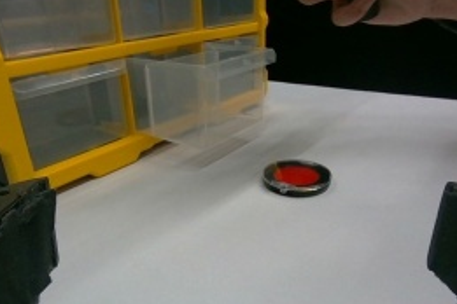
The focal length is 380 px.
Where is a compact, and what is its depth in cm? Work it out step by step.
Pixel: (298, 179)
Opposite edges: (263, 179), (330, 179)
Size in pixels = 330 - 263 = 67 px
Real size ≈ 5.8 cm
Depth = focal length · real size / size in pixels = 380 · 5.8 / 67 = 32.9 cm
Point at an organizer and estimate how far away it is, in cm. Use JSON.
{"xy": [119, 55], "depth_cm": 36.9}
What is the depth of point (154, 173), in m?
0.380
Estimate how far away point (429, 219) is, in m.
0.283
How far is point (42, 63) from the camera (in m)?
0.313
